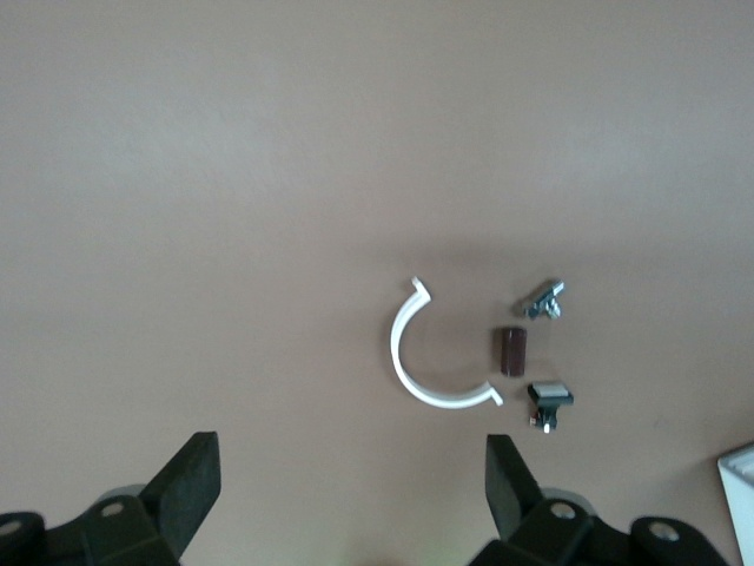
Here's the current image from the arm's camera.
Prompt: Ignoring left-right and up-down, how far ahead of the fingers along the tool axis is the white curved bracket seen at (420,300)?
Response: 40.3 cm in the pointing direction.

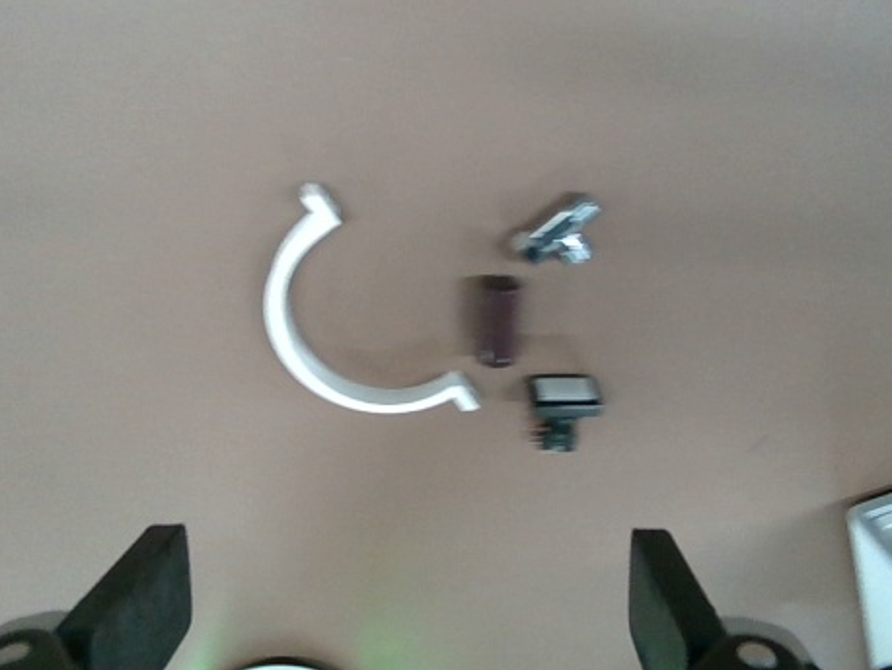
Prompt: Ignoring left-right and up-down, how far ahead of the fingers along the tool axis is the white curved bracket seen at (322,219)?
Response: 34.1 cm in the pointing direction.

